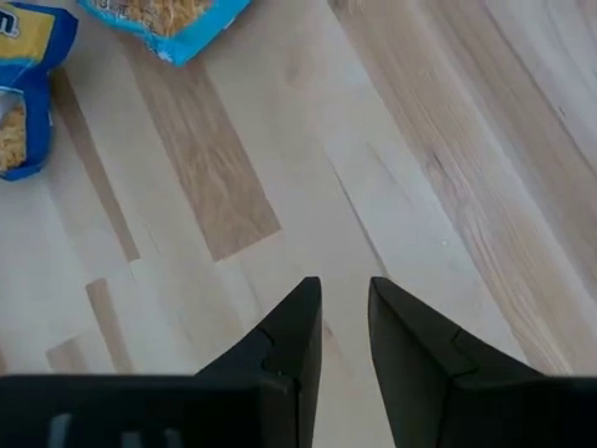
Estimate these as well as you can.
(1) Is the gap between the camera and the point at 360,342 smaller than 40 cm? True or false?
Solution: true
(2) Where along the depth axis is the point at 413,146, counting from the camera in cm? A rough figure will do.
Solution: Somewhere near 23 cm.
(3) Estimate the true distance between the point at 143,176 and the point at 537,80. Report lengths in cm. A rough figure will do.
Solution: Best guess: 24 cm.
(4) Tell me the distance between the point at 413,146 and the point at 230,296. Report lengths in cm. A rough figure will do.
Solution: The distance is about 14 cm.
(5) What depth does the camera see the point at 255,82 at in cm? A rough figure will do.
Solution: Roughly 25 cm.
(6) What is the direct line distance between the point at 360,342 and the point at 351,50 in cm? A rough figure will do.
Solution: Around 17 cm, point to point.
